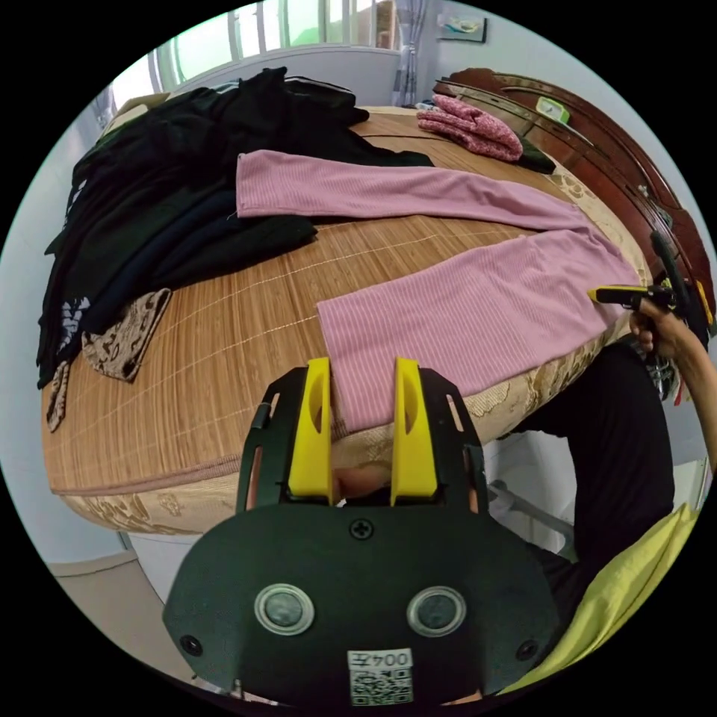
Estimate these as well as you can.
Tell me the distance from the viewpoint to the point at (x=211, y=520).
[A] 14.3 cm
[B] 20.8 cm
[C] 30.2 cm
B
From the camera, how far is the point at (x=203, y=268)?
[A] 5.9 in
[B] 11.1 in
B
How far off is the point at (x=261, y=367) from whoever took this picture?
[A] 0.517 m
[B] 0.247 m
B
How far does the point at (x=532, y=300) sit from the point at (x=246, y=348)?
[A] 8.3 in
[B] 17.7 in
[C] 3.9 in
B
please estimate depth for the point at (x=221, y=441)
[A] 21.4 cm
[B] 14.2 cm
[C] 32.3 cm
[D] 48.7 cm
A
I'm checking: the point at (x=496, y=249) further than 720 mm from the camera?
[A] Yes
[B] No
B
